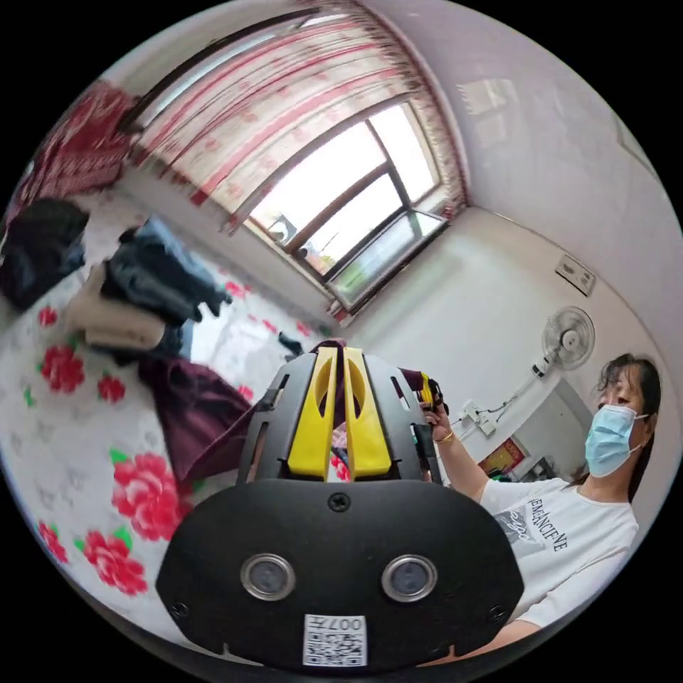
[request] What's the camera's distance to the surface at x=349, y=279? Tell me briefly.
[reply] 260 centimetres.
[request] If you measured from the camera, how much farther would the surface at x=496, y=332 be than the surface at x=497, y=423? Tell me briefly.
[reply] The gap is 26 centimetres.
[request] Less than 370 centimetres from the camera: is that where the surface at x=289, y=224 is?
[reply] Yes.
[request] How far into the scene is the surface at x=440, y=302, counting from the camera? Tell me briefly.
[reply] The depth is 212 centimetres.
[request] distance camera the surface at x=374, y=223
Tell me briefly.
[reply] It's 242 centimetres away.
[request] From the surface at x=497, y=423, how far is the surface at x=440, y=302? Tell me briefly.
[reply] Somewhere around 143 centimetres.
[request] What's the distance to the surface at x=323, y=208 from the camera position? Tell me briefly.
[reply] That's 205 centimetres.
